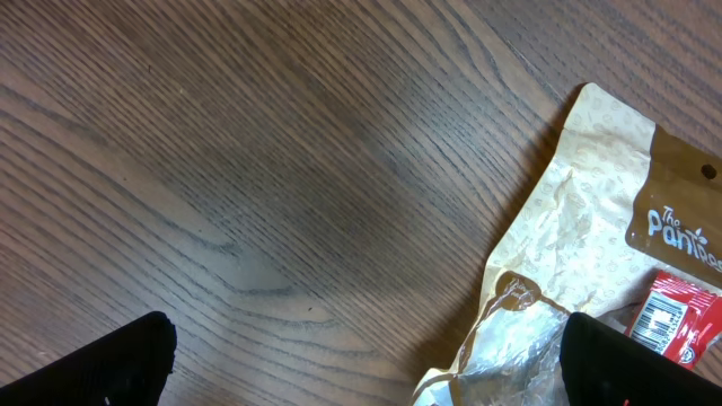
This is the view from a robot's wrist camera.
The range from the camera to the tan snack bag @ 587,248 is 196 mm.
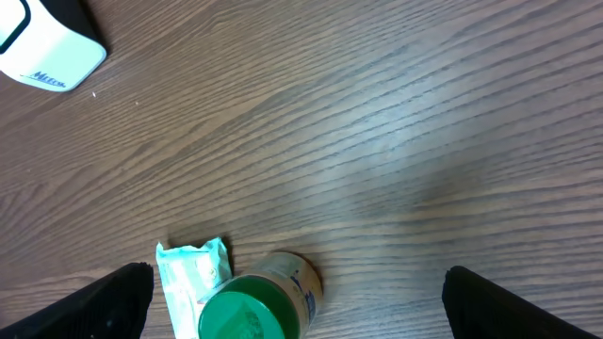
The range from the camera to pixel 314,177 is 259 mm.
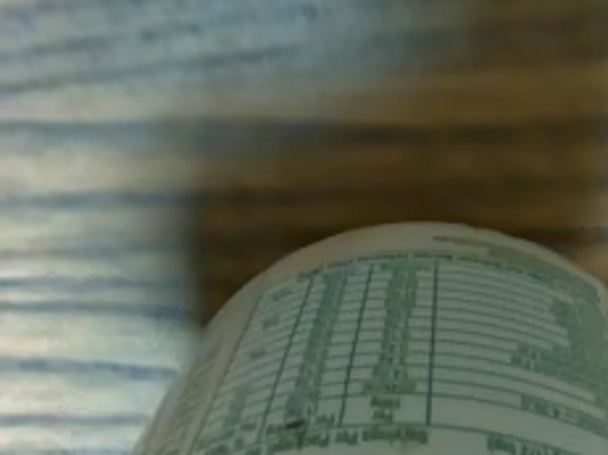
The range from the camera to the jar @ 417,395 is 72 mm.
